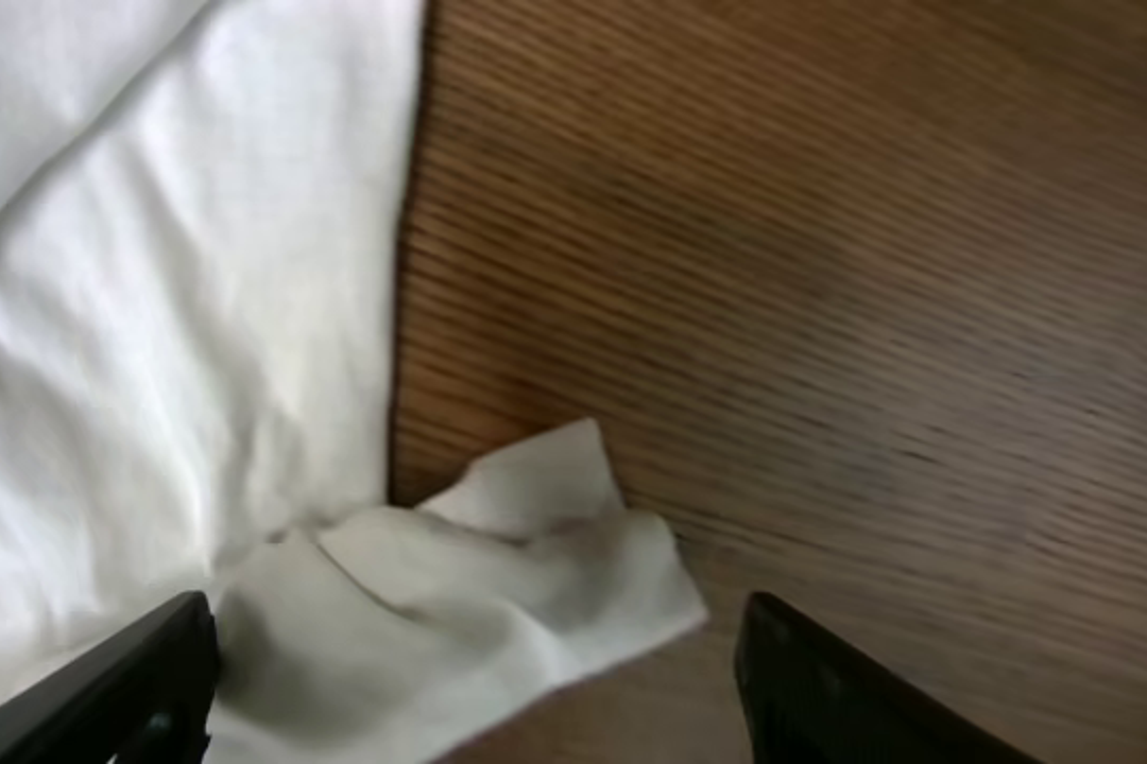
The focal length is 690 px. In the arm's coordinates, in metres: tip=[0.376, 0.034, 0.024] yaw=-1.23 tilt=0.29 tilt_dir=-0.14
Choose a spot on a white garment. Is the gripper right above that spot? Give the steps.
White garment: at (96, 423)
Spot straight below the gripper: (468, 593)
Offset right in the image ≈ -0.059 m
Offset up in the image ≈ 0.023 m
Image right, in the arm's axes = (cos(yaw), sin(yaw)) = (cos(-1.23), sin(-1.23)) = (0.334, -0.942)
Image up, in the arm's axes = (-sin(yaw), cos(yaw)) = (0.942, 0.334)
Move = offset right × image right + offset up × image up = -0.059 × (0.334, -0.942) + 0.023 × (0.942, 0.334) = (0.002, 0.063) m
Target = tip + move = (0.376, 0.034) + (0.002, 0.063) = (0.378, 0.097) m
Length of the move = √(0.002² + 0.063²) = 0.063 m
Lined up (within 0.02 m)? 0.063 ≥ 0.02, so no
